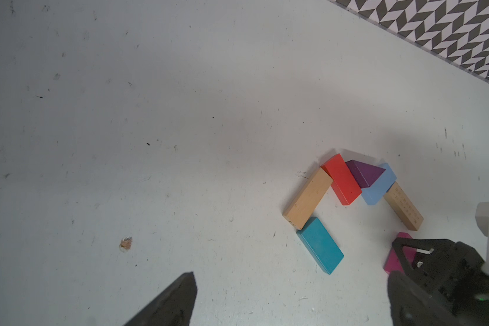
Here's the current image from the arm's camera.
Prompt: Could you estimate how far the teal block is from the camera?
A. 9 inches
B. 16 inches
Response: A. 9 inches

Prompt: Is the breadth of the teal block smaller than 0.5 inches?
A. Yes
B. No
Response: B. No

